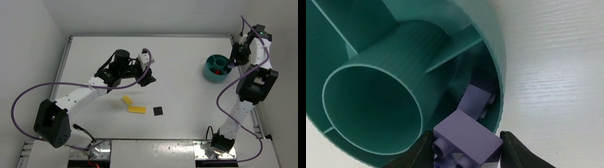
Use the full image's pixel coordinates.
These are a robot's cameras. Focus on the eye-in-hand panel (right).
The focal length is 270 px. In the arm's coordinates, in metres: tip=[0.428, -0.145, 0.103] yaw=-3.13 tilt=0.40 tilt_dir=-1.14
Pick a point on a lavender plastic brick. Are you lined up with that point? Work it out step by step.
Lavender plastic brick: at (466, 154)
Spot straight below the gripper: (467, 136)
Error right in the picture ≈ 0.004 m
Error up in the picture ≈ 0.006 m (measured in the arm's xy plane; from this camera angle, the point appears below the landing spot)
Picture right, in the arm's axes = (cos(yaw), sin(yaw)) = (cos(-3.13), sin(-3.13)) = (-1.000, -0.012)
Picture up, in the arm's axes = (-sin(yaw), cos(yaw)) = (0.012, -1.000)
Move = error right · picture right + error up · picture up = 0.004 · (-1.000, -0.012) + 0.006 · (0.012, -1.000) = (-0.004, -0.006) m
New position = tip + move = (0.428, -0.145) + (-0.004, -0.006) = (0.424, -0.151) m
Length of the move = √((-0.004)² + (-0.006)²) = 0.007 m
Lined up (within 0.02 m)? 0.007 < 0.02, so yes
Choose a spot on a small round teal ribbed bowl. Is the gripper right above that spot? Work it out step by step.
Small round teal ribbed bowl: at (468, 7)
Spot straight below the gripper: (467, 136)
Error right in the picture ≈ -0.005 m
Error up in the picture ≈ 0.063 m
Picture right, in the arm's axes = (cos(yaw), sin(yaw)) = (cos(-3.13), sin(-3.13)) = (-1.000, -0.012)
Picture up, in the arm's axes = (-sin(yaw), cos(yaw)) = (0.012, -1.000)
Move = error right · picture right + error up · picture up = -0.005 · (-1.000, -0.012) + 0.063 · (0.012, -1.000) = (0.006, -0.063) m
New position = tip + move = (0.428, -0.145) + (0.006, -0.063) = (0.434, -0.208) m
Length of the move = √(0.006² + (-0.063)²) = 0.063 m
Lined up (within 0.02 m)? 0.063 ≥ 0.02, so no
